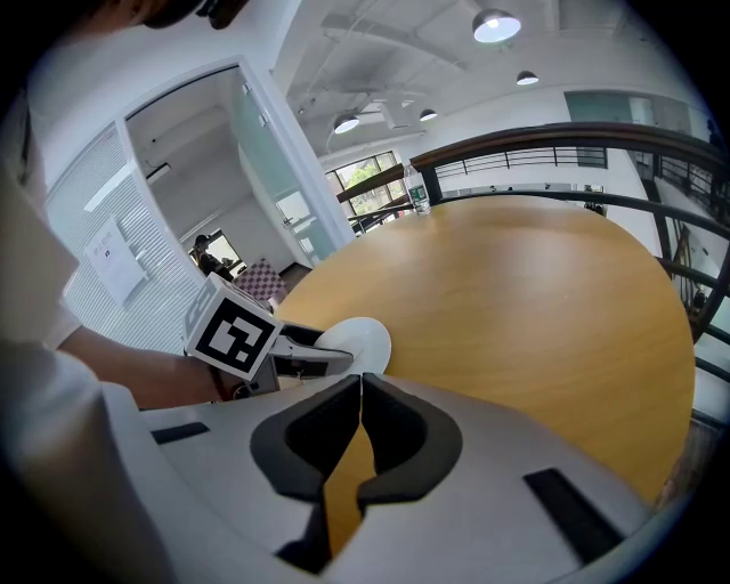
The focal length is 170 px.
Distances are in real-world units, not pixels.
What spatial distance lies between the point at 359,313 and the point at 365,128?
5.546 metres

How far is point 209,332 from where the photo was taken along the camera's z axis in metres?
0.109

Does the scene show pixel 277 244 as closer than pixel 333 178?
Yes

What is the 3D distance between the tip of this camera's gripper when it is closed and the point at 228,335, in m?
0.109

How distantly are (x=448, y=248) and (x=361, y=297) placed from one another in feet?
0.782

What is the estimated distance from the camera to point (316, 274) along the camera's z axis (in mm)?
646

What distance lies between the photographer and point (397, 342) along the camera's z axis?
0.243 metres

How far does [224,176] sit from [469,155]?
4.414 m

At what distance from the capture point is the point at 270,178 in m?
1.358

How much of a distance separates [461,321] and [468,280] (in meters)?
0.093

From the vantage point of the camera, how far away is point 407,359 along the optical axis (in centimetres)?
21.3

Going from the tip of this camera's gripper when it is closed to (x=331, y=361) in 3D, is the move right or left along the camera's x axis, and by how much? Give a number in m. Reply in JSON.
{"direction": "left", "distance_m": 0.034}

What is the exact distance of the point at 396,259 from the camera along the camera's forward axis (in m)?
0.450

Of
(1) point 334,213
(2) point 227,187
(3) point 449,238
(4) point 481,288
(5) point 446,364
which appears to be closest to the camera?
(5) point 446,364

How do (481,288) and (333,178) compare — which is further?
(333,178)

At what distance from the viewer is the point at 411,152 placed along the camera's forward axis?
214.09 inches

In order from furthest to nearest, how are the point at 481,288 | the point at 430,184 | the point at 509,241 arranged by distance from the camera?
the point at 430,184 > the point at 509,241 > the point at 481,288

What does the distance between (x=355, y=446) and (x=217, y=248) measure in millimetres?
4315

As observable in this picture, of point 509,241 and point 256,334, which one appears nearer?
point 256,334

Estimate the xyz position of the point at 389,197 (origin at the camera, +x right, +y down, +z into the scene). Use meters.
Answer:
(0.850, -3.106, 5.527)

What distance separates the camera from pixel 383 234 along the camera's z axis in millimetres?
664

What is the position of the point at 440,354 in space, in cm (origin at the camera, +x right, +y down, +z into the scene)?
(9.5, 8.4, 19.8)

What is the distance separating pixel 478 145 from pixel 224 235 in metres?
4.292

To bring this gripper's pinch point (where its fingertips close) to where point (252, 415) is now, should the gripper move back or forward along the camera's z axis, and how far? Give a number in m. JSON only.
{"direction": "back", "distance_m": 0.056}

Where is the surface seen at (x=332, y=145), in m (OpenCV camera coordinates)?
(-0.817, -3.585, 3.570)

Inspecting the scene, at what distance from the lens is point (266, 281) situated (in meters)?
2.416

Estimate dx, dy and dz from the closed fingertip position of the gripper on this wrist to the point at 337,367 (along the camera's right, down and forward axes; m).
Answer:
(-0.029, 0.050, 0.101)
